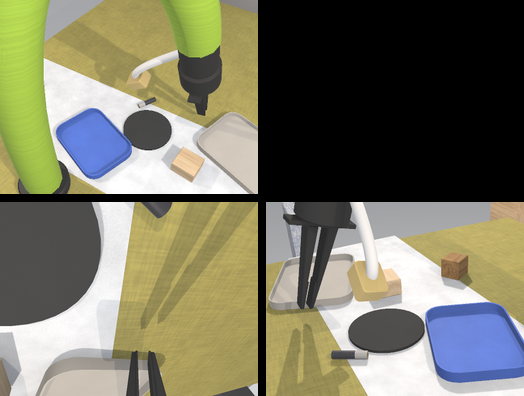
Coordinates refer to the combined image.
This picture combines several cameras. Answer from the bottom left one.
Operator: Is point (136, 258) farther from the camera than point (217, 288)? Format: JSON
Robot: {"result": false}
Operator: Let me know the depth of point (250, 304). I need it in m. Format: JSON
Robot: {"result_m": 0.18}
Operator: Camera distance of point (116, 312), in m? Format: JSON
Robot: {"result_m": 0.13}
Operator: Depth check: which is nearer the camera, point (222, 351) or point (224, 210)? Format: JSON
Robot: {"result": "point (224, 210)"}
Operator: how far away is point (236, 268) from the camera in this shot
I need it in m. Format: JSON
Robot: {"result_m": 0.13}
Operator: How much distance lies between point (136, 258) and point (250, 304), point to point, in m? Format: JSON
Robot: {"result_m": 0.15}
